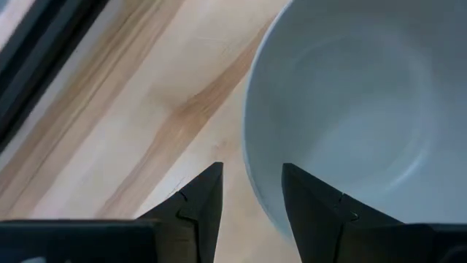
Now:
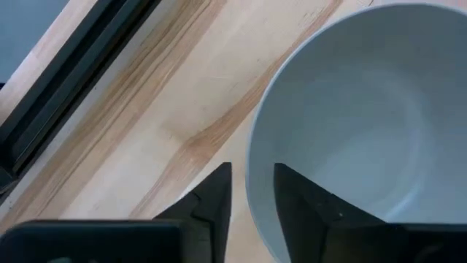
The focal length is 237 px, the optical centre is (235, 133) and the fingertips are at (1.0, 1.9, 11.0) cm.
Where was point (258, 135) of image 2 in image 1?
[252, 106]
